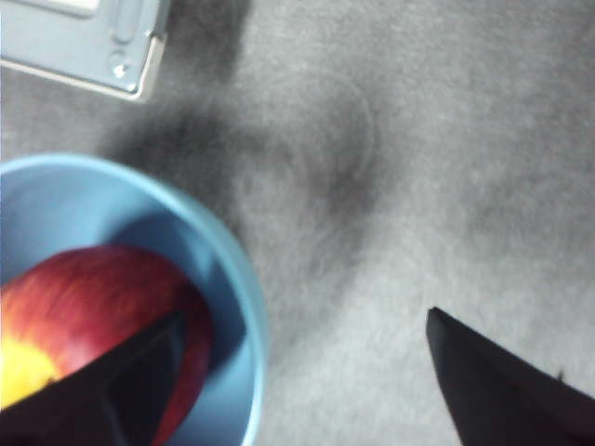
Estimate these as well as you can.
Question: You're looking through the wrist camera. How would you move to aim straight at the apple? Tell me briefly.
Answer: 2.4 in left and 0.5 in up, then it's aligned.

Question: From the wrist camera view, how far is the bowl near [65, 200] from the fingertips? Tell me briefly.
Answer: 4.0 in.

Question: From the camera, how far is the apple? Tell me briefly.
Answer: 4.5 in from the camera.

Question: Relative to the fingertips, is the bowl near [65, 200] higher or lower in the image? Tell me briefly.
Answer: In the image, the bowl near [65, 200] appears higher than the fingertips.

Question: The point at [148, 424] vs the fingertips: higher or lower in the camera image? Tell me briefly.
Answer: In the camera image, the point at [148, 424] appears lower than the fingertips.

